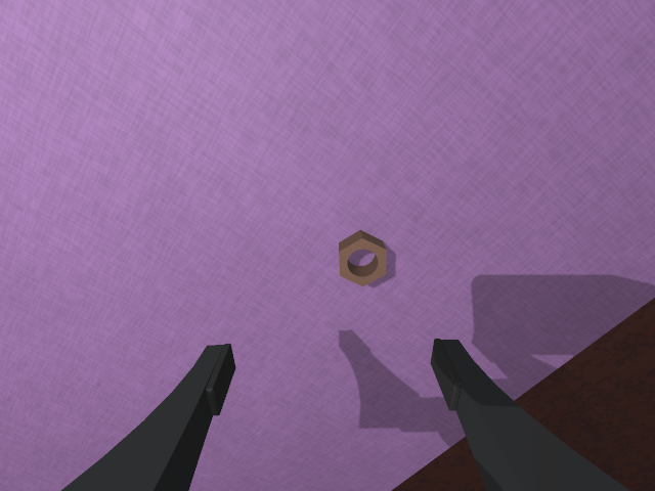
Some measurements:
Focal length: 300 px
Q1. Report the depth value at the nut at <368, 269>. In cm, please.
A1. About 17.6 cm from the camera.

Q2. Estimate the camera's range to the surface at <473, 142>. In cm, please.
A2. Its depth is about 15.5 cm.

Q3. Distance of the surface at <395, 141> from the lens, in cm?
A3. That's 15.6 cm.

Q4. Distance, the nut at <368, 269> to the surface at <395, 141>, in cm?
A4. Estimated: 7.1 cm.

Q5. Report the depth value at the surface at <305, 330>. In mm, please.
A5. The depth is 202 mm.

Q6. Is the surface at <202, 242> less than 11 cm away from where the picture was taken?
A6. No.

